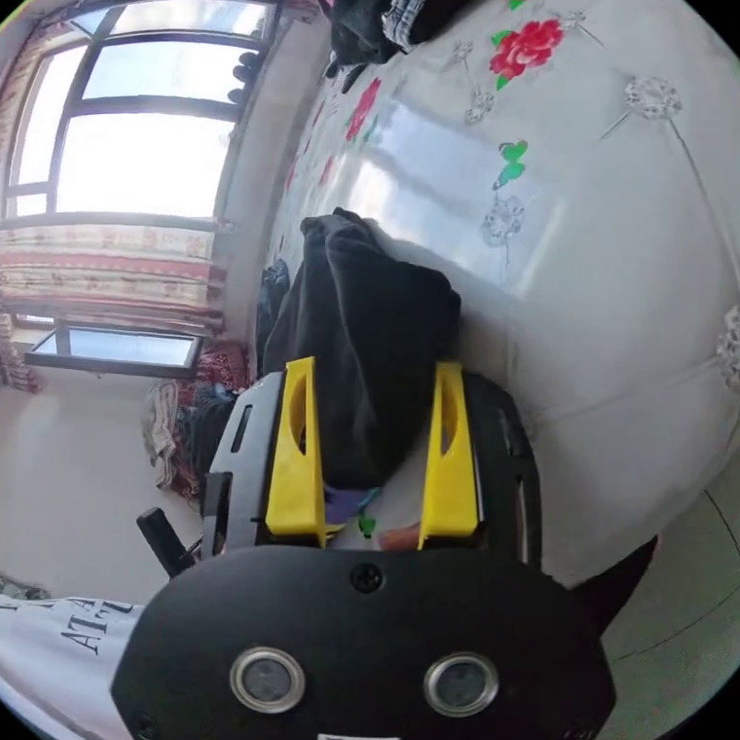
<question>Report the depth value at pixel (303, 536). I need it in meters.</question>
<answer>0.060 metres</answer>
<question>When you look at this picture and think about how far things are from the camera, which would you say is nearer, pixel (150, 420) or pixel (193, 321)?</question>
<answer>pixel (150, 420)</answer>
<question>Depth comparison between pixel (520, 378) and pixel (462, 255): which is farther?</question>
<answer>pixel (462, 255)</answer>
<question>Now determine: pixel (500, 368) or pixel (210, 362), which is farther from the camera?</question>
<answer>pixel (210, 362)</answer>
